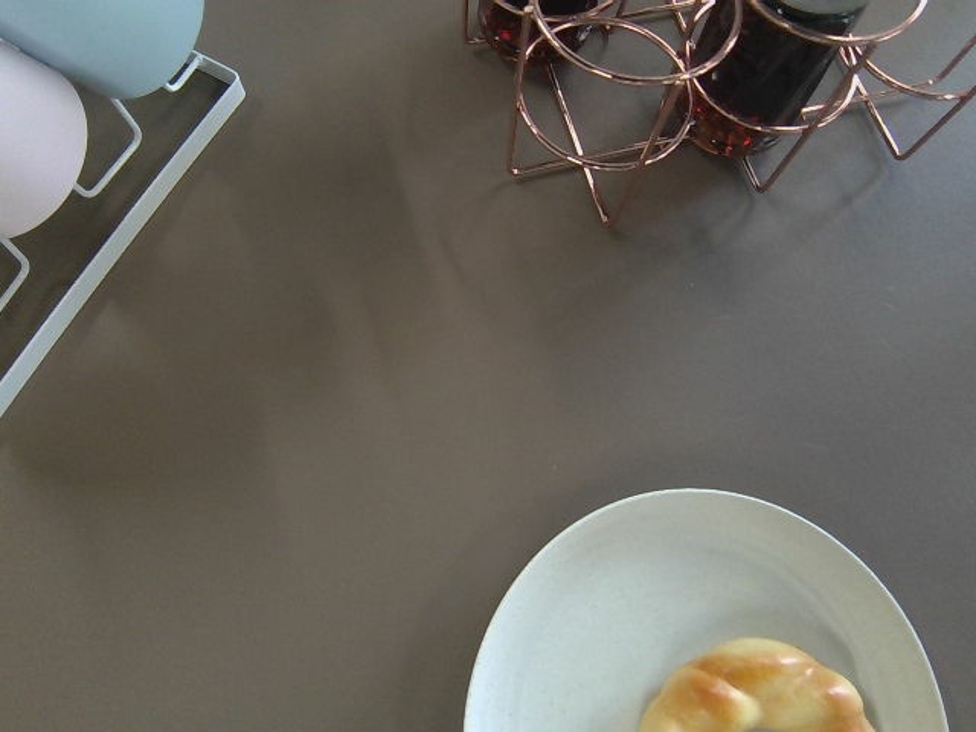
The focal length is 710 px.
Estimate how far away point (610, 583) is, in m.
0.323
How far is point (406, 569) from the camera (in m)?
0.323
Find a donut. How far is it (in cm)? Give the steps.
Pixel: (754, 682)
Opposite edges: (665, 684), (851, 684)
Size in the image = 851 − 665 = 186 px
Real size ≈ 7.7 cm
Depth = focal length × real size ÷ size in the image = 710 × 7.7 ÷ 186 = 29.4 cm
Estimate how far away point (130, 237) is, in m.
0.363
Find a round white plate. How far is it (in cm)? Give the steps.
Pixel: (665, 575)
Opposite edges: (497, 610), (900, 610)
Size in the image = 900 − 497 = 403 px
Real size ≈ 17.2 cm
Depth = focal length × real size ÷ size in the image = 710 × 17.2 ÷ 403 = 30.3 cm
